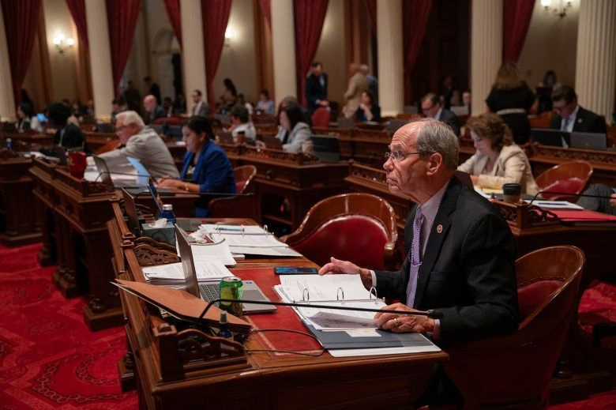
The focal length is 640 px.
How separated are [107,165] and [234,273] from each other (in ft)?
7.73

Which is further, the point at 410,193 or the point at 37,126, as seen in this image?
the point at 37,126

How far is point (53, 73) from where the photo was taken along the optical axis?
16766 millimetres

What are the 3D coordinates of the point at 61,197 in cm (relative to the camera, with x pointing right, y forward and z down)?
(-175, 451, -5)

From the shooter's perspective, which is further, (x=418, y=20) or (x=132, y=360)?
(x=418, y=20)

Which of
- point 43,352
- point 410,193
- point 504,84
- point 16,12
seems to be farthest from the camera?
point 16,12

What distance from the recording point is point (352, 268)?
2150mm

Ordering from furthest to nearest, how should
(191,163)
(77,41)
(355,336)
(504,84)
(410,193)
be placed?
1. (77,41)
2. (504,84)
3. (191,163)
4. (410,193)
5. (355,336)

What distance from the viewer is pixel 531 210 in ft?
9.57

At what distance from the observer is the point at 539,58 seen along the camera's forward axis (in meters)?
12.0

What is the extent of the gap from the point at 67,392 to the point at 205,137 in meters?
2.07

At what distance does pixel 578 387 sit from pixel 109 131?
819cm

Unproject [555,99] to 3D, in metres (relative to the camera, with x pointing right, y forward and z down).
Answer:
(2.21, 5.67, -0.94)

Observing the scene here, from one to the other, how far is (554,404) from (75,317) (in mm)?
3011

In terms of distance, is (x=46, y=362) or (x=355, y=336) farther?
(x=46, y=362)

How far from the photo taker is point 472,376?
183cm

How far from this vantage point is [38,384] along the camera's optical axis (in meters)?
3.28

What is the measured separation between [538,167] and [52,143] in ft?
23.5

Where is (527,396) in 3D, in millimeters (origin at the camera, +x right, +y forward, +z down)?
(652, 1884, 569)

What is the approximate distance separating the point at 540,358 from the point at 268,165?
4193 mm

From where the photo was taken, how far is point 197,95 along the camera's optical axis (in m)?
11.2

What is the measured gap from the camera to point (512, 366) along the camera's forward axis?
184cm

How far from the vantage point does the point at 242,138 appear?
21.5ft
